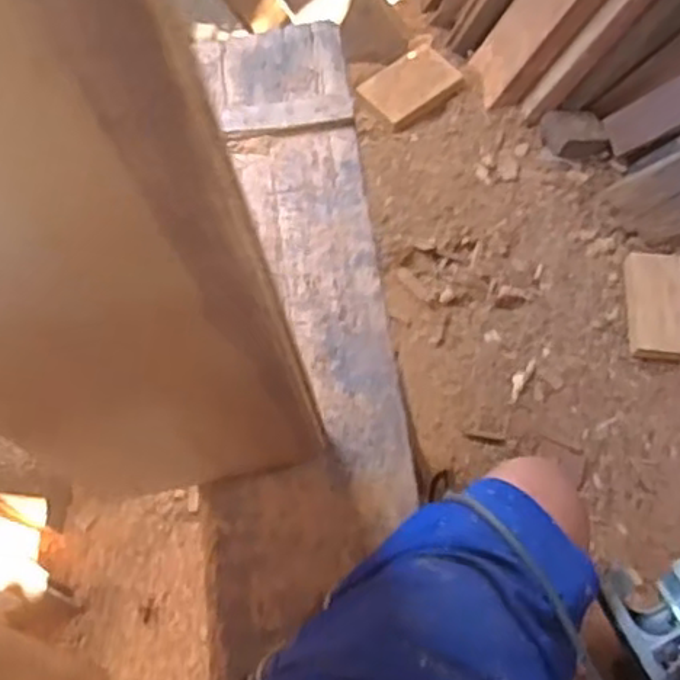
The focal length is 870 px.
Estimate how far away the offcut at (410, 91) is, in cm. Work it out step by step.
Edge pixels: (373, 114), (451, 60)
Real span ≈ 16.6 cm
Span in the image = √((451 − 373)² + (114 − 60)²) = 95 px
Depth = focal length × real span / span in the image = 870 × 16.6 / 95 = 152.0 cm
